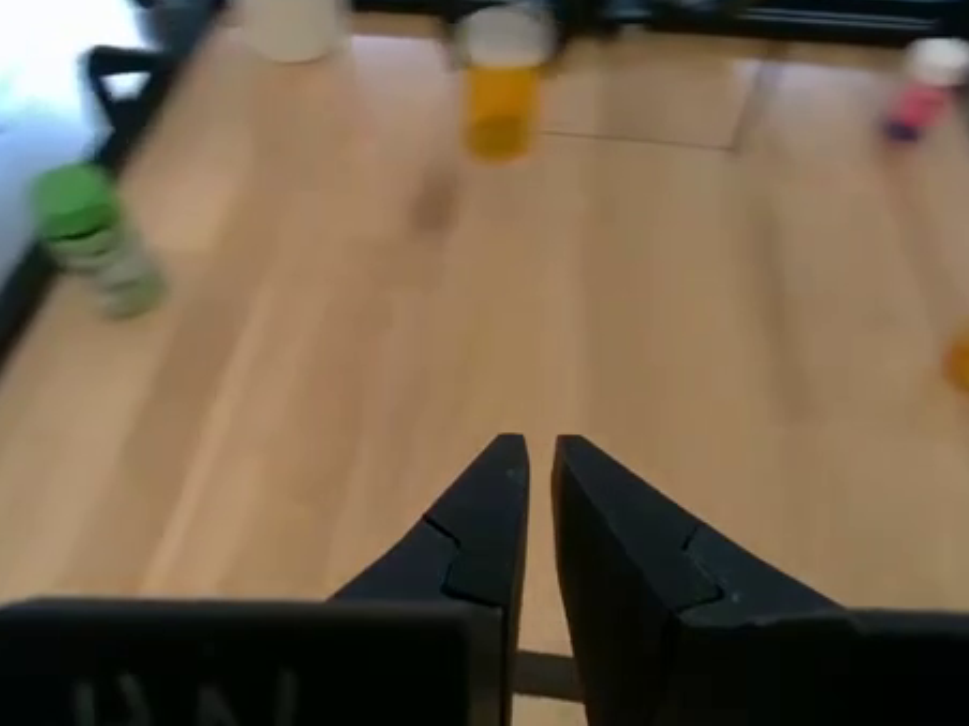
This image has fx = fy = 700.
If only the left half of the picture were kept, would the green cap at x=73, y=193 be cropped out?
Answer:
No
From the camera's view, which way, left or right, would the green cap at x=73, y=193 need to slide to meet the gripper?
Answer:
Right
